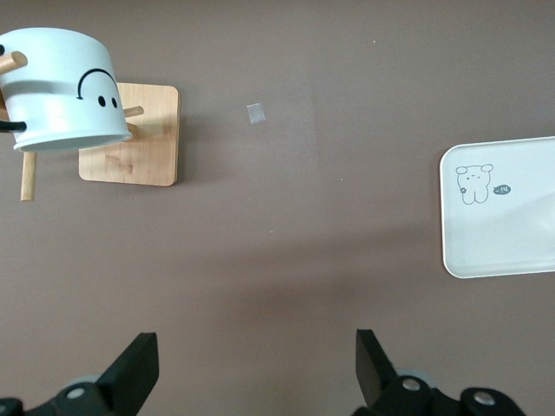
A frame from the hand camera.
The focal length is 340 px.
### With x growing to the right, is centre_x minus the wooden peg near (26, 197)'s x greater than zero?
yes

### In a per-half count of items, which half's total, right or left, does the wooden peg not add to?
right

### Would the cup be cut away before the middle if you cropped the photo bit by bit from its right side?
no

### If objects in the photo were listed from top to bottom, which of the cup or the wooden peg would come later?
the wooden peg

